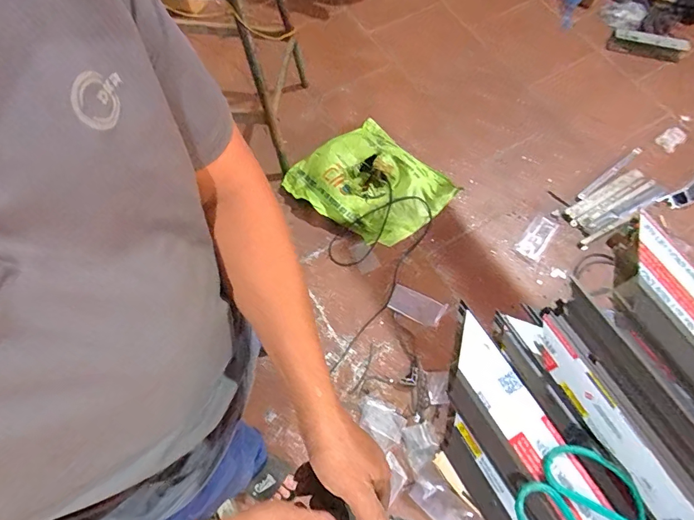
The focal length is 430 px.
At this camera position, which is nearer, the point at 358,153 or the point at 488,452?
the point at 488,452

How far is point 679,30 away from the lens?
1884 mm

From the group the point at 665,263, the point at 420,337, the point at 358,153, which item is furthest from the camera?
the point at 358,153

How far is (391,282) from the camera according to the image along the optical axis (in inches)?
55.53

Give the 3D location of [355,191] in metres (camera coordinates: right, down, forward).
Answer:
(0.027, -0.225, 1.402)

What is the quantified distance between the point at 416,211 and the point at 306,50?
2.977 feet

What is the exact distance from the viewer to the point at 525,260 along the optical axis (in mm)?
1464

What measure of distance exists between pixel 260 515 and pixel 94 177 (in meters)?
0.30

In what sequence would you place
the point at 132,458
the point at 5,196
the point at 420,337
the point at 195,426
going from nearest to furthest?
the point at 5,196, the point at 132,458, the point at 195,426, the point at 420,337

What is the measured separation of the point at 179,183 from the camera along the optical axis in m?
0.30

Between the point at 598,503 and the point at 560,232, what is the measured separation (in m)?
1.30

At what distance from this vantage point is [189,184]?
310mm

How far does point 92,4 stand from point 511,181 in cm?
157.2

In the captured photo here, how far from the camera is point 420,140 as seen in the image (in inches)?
63.97

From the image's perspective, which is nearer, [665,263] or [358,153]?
[665,263]

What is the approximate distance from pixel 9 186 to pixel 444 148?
5.096 ft

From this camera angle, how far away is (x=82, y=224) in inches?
9.45

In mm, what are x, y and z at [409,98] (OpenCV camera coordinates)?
(246, -639, 1686)

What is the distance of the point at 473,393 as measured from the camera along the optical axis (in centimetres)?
39.0

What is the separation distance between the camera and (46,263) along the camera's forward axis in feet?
0.74

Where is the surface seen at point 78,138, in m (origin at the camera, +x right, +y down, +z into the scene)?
(-0.138, -0.062, 0.219)

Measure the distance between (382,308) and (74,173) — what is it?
1197mm

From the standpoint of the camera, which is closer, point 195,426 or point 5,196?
point 5,196
